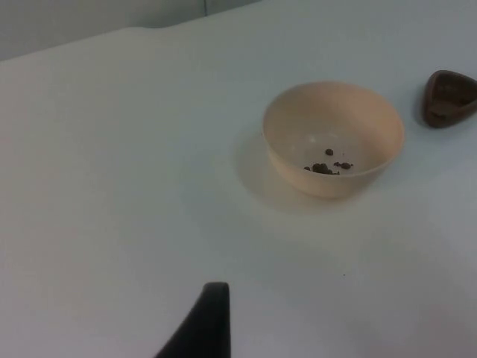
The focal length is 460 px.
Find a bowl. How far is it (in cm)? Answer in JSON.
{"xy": [345, 118], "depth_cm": 53.5}
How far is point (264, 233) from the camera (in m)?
0.472
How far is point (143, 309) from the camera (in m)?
0.419
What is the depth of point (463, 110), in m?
0.554
